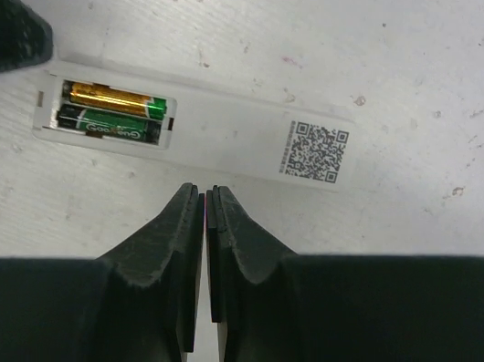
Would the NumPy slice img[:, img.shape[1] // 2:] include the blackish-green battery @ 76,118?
No.

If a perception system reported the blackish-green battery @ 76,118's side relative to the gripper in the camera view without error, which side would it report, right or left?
Left.

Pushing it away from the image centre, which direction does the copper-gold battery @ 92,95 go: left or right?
Left.

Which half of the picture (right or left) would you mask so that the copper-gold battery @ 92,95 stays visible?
Right.

